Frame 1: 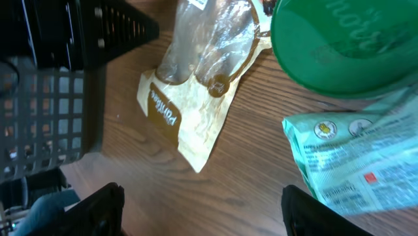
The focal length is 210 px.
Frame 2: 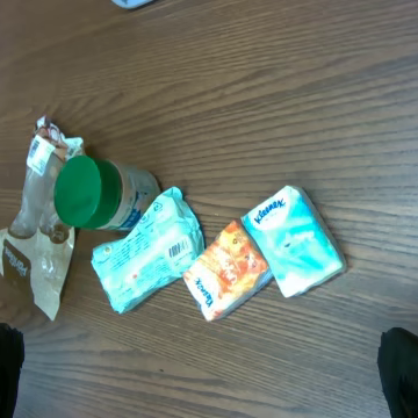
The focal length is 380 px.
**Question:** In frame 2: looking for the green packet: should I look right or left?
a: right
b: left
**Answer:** b

